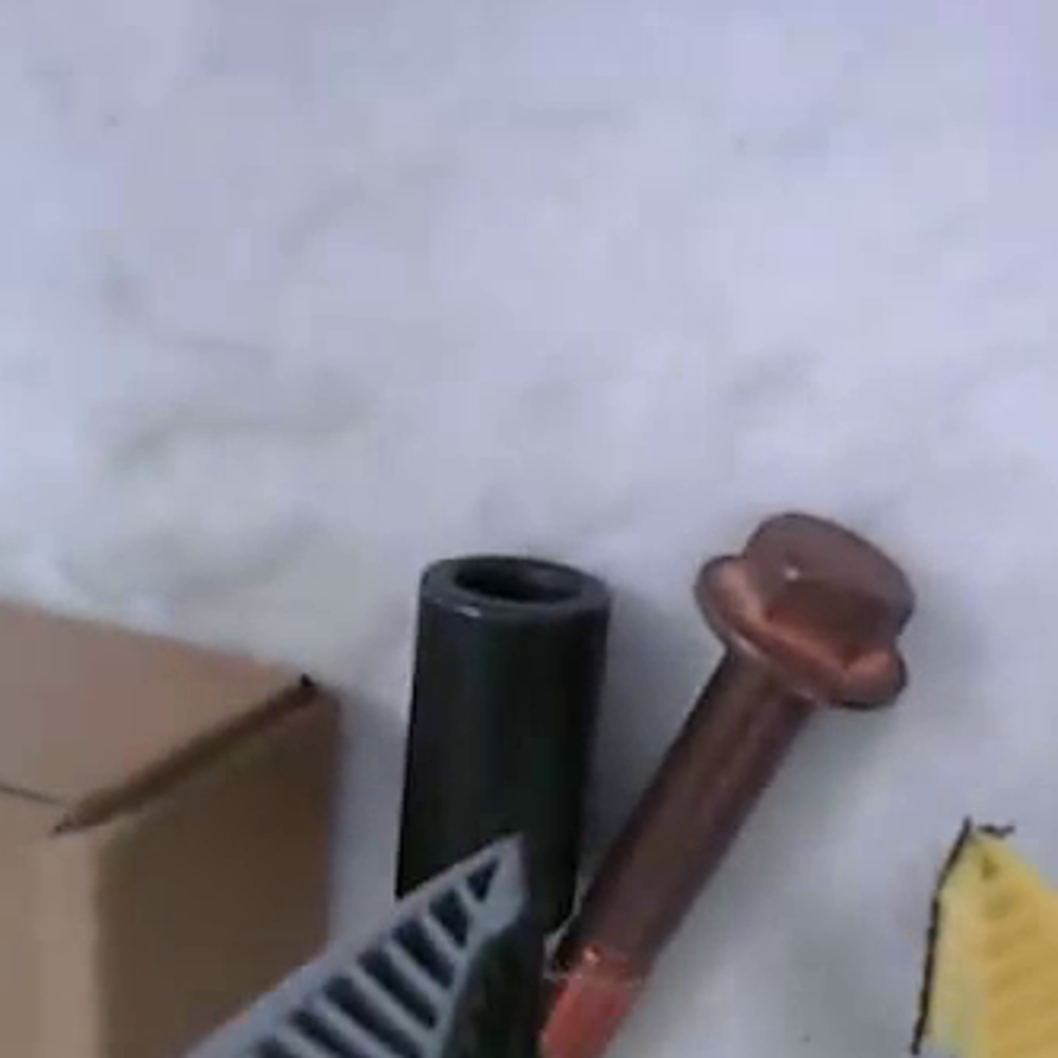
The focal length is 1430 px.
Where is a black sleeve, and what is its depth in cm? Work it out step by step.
Location: (509, 706)
Endpoints: (408, 732), (591, 750)
Apparent span = sqrt((591 - 408)^2 + (750 - 732)^2) = 184 px
Actual span: about 2.0 cm
Distance from the camera = focal length * actual span / apparent span = 1430 * 2.0 / 184 = 15.5 cm
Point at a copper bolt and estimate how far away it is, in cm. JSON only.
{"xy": [735, 760], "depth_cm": 14.9}
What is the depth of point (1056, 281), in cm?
13.4
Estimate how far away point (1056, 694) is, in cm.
14.6
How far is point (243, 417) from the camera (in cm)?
15.4
